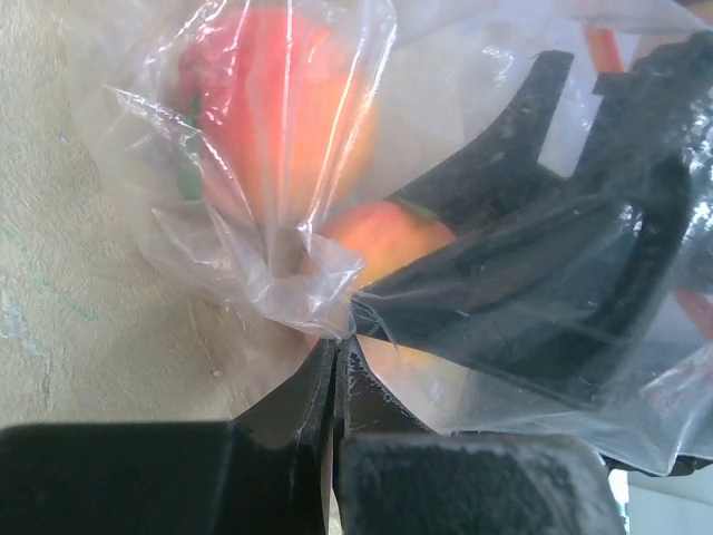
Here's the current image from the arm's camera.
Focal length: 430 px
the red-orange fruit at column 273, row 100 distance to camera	15.8 centimetres
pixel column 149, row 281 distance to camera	14.5 centimetres
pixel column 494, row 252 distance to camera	12.4 centimetres
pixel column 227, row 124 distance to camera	15.3 centimetres
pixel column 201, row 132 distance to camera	15.1 centimetres
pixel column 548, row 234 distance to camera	11.9 centimetres
